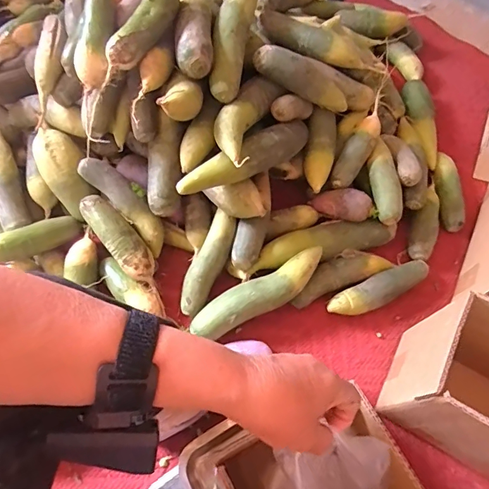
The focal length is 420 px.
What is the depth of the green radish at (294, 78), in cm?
77.6
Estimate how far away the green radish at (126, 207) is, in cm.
78.4
